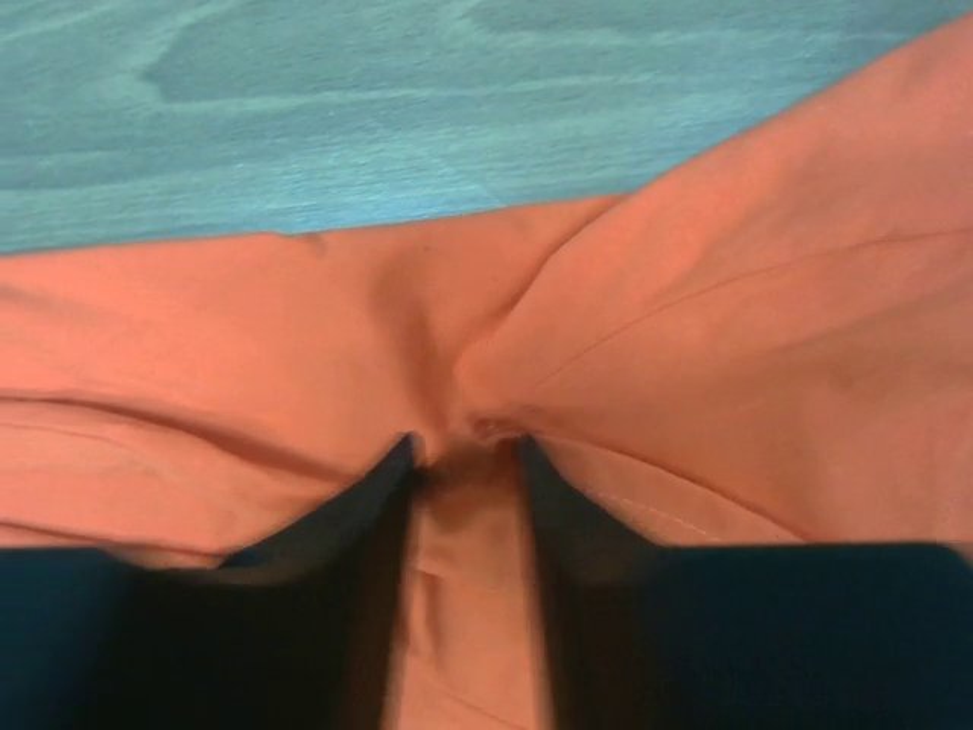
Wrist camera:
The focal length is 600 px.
[INFO] the orange cloth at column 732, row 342 depth (from camera) (centimeters): 14.8
[INFO] lateral move to align with the orange cloth (centimeters; use signs: + is right): +6.6
